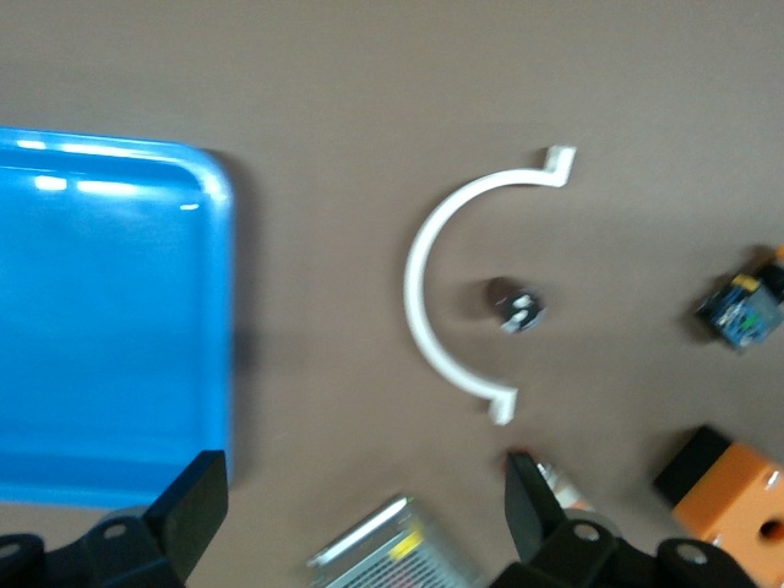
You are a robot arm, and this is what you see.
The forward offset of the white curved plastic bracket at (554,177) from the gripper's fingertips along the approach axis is 15.6 centimeters.
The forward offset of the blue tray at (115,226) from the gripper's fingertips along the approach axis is 17.9 centimeters.
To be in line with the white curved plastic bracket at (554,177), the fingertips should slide 11.3 centimeters right.
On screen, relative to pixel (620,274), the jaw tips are lower.
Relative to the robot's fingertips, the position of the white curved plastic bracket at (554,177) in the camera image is higher.
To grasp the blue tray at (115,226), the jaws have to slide left.
